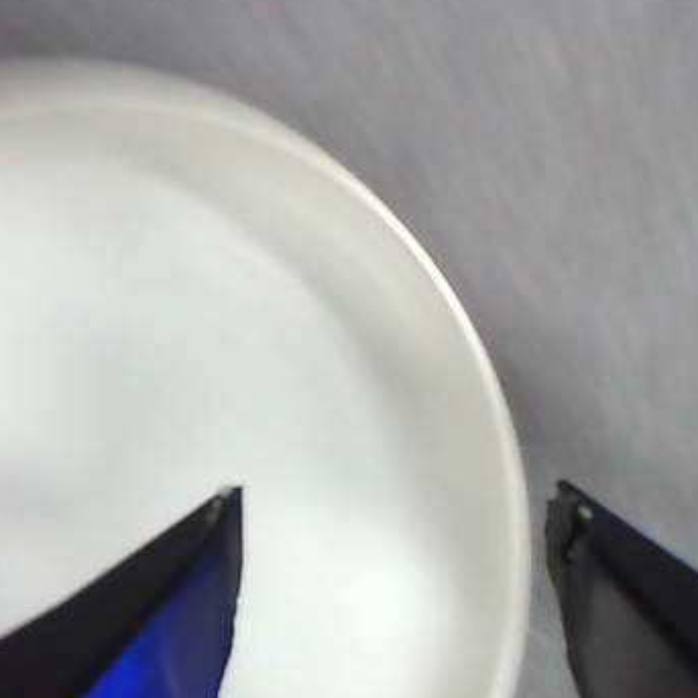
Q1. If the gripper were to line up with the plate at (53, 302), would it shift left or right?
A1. Looks like left.

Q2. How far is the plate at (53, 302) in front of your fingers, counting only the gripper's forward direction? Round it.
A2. It's 10 centimeters.

